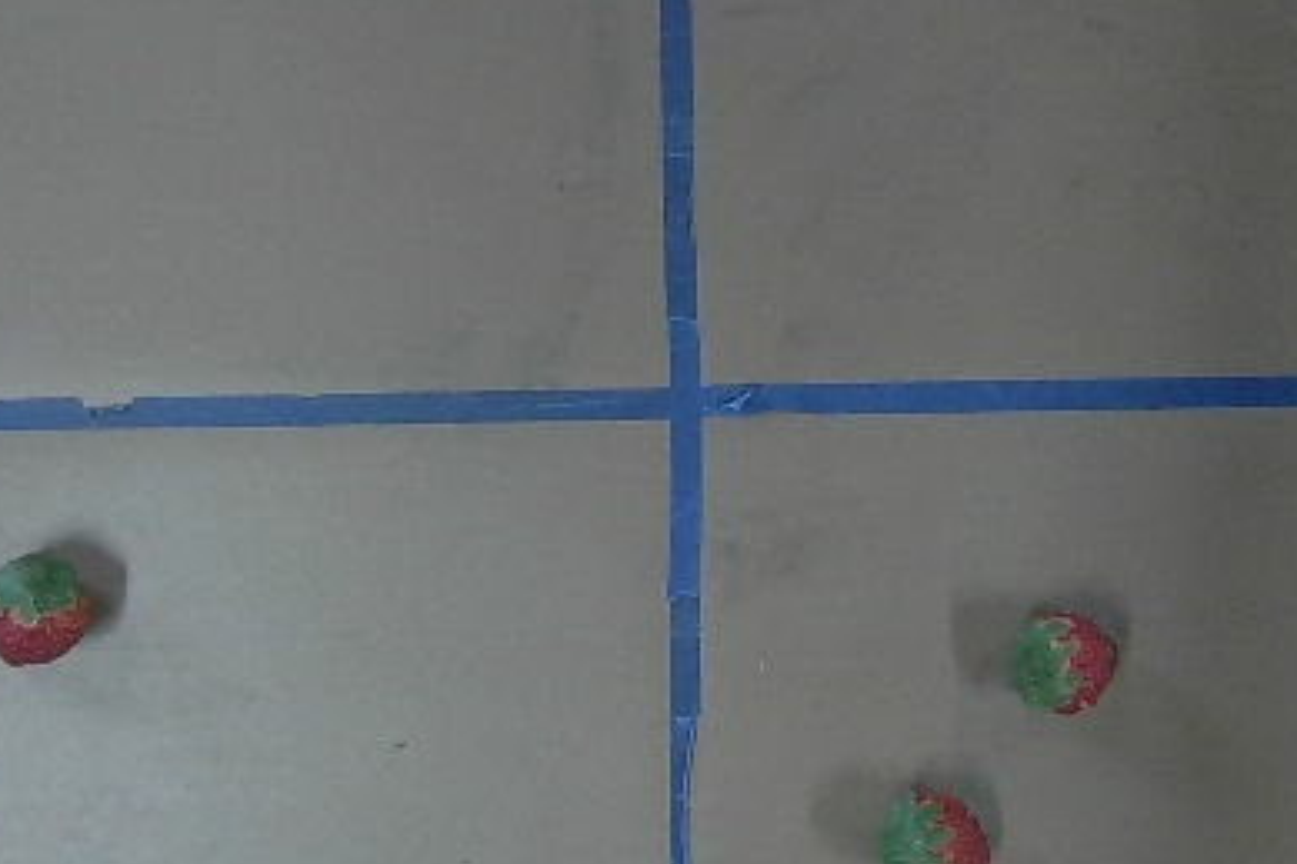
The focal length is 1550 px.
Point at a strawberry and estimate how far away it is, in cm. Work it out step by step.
Location: (38, 612)
Edge pixels: (9, 561), (57, 656)
Span in pixels = √((57 − 9)² + (656 − 561)²) = 106 px
Physical span ≈ 3.2 cm
Distance = focal length × physical span ÷ span in pixels = 1550 × 3.2 ÷ 106 = 46.8 cm
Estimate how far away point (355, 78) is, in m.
0.479
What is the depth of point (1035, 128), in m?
0.485
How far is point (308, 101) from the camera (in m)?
0.479
